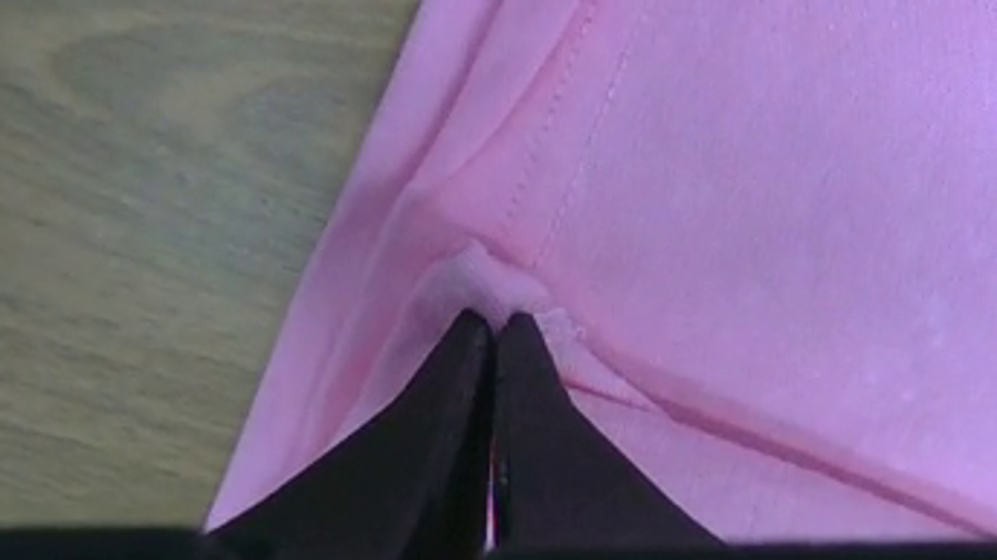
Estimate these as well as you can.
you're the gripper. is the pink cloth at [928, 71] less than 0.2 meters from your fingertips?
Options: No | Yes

Yes

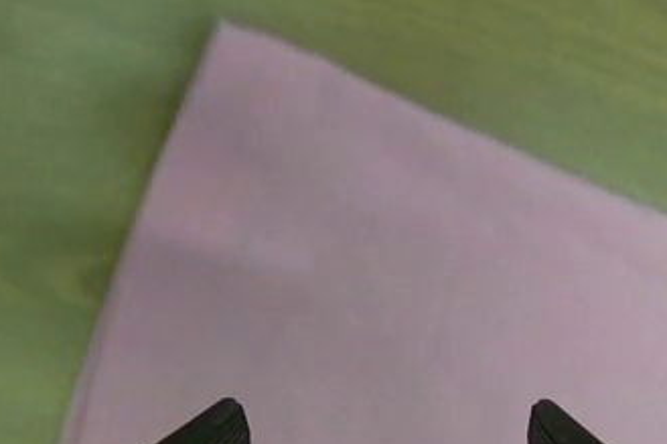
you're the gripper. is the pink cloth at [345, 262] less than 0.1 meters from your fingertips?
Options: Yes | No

Yes

